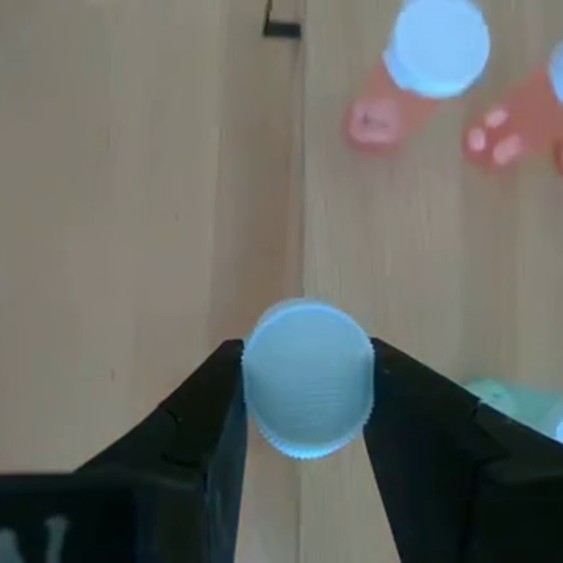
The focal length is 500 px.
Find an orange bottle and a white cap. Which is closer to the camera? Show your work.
Orange bottle: at (432, 64), depth ≈ 13.6 cm
White cap: at (307, 352), depth ≈ 8.9 cm
Comparison: 8.9 < 13.6
Closer to the camera: white cap
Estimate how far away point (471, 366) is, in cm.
19.0
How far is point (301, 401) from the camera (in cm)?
8.8
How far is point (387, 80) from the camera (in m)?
0.15
